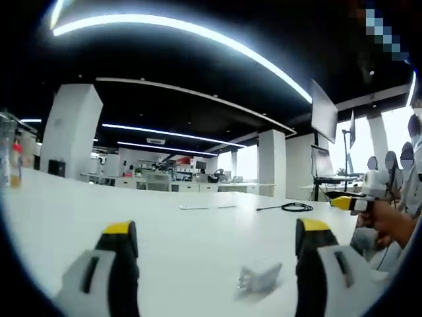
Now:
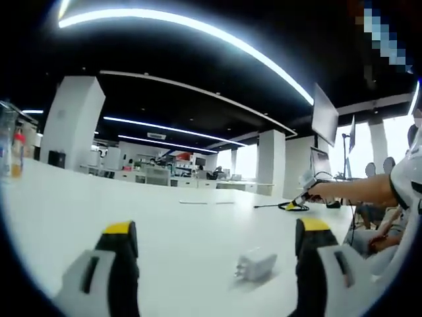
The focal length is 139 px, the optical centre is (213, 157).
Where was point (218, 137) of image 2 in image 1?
[218, 140]
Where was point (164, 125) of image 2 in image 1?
[163, 130]
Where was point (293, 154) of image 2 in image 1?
[294, 153]
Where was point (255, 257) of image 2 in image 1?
[259, 268]
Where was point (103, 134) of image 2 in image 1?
[102, 141]
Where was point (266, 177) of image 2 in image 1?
[268, 177]
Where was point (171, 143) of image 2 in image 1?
[171, 148]
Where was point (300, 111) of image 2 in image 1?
[298, 109]
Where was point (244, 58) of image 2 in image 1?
[241, 60]
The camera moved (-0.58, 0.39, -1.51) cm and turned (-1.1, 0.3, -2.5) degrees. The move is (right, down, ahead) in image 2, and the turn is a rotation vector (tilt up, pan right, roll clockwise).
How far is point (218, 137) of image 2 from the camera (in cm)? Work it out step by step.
Match in image 1: (218, 140)
Lens distortion: small
Corrected for the turn = (218, 140) rotated by (1.1, -0.3, 2.5) degrees = (218, 138)
Parallax in y = 138 - 137 = 1 px, too small to triangulate
Depth ~ 615.0 cm
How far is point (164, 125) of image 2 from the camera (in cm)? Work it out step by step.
Match in image 1: (163, 130)
Lens distortion: small
Corrected for the turn = (163, 130) rotated by (1.1, -0.3, 2.5) degrees = (163, 125)
Parallax in x = 163 - 164 = -1 px, too small to triangulate
Depth ~ 512.5 cm
